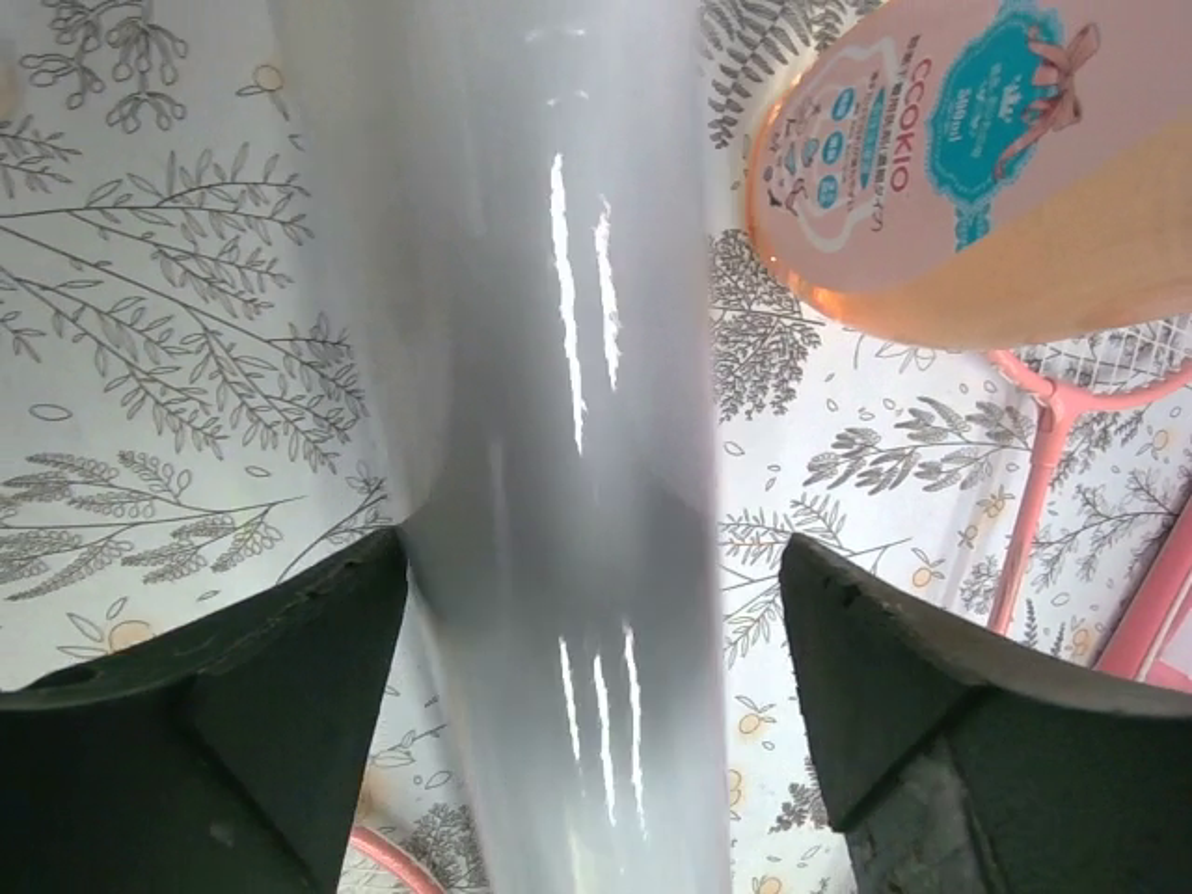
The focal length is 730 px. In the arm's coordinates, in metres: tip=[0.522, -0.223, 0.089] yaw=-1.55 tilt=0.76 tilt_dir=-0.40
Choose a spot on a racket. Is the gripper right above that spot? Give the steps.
Racket: pixel (1110, 371)
Spot straight below the gripper: (504, 476)
Offset right in the image: about 0.252 m
Offset up in the image: about 0.028 m
Image right, in the arm's axes = (cos(yaw), sin(yaw)) = (cos(-1.55), sin(-1.55)) = (0.021, -1.000)
Image up, in the arm's axes = (-sin(yaw), cos(yaw)) = (1.000, 0.021)
Move = offset right * image right + offset up * image up = 0.252 * (0.021, -1.000) + 0.028 * (1.000, 0.021) = (0.033, -0.251) m
Goal = tip + move = (0.522, -0.223) + (0.033, -0.251) = (0.555, -0.474) m
Distance to move = sqrt(0.033^2 + (-0.251)^2) = 0.253 m
Lined up (within 0.02 m)? 0.253 >= 0.02, so no
